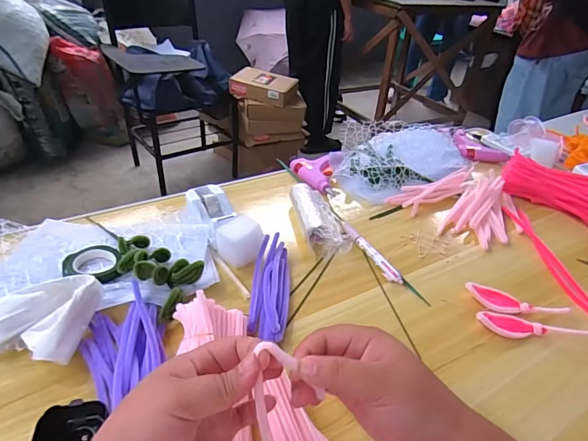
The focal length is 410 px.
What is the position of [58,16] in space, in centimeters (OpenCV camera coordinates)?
(-111.3, -97.1, 202.6)

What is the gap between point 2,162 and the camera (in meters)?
1.935

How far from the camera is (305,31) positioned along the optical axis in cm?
202.2

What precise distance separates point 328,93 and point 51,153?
1.417 m

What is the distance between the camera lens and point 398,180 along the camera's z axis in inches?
26.83

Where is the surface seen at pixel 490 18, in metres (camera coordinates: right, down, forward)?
(1.033, -1.057, 2.092)

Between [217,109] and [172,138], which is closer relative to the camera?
[217,109]

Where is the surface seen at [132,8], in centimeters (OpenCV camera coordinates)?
(-63.4, -83.7, 166.5)

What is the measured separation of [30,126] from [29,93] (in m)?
0.151

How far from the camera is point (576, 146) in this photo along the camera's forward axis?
2.806ft

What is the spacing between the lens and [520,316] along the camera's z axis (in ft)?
1.579

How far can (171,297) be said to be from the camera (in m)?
0.473

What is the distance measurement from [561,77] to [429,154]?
1199 millimetres

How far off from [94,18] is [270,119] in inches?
45.02

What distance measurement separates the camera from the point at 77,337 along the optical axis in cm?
41.6

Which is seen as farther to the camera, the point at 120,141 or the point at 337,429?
the point at 120,141

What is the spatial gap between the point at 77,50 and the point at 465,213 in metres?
2.013

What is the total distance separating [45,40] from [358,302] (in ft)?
6.597

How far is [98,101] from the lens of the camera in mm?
2103

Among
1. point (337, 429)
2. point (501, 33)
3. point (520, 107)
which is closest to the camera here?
point (337, 429)

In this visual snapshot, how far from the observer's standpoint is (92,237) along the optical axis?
567 mm

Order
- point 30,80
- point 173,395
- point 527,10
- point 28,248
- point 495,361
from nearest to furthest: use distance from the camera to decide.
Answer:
point 173,395 → point 495,361 → point 28,248 → point 30,80 → point 527,10

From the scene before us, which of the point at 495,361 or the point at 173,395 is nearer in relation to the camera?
the point at 173,395
